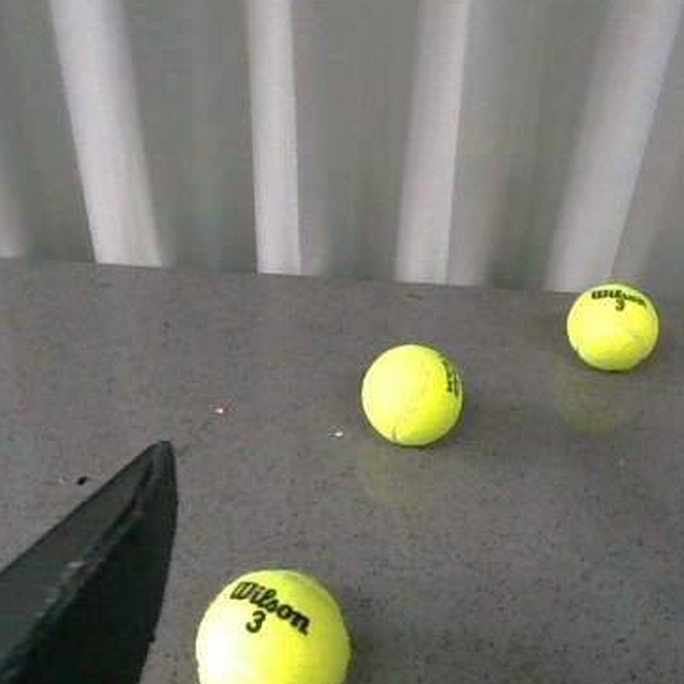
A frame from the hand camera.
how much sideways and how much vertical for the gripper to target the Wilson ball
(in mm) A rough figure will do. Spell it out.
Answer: Forty-four millimetres left, then two hundred nine millimetres down.
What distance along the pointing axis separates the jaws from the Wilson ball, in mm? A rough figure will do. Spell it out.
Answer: One hundred twenty-four millimetres.
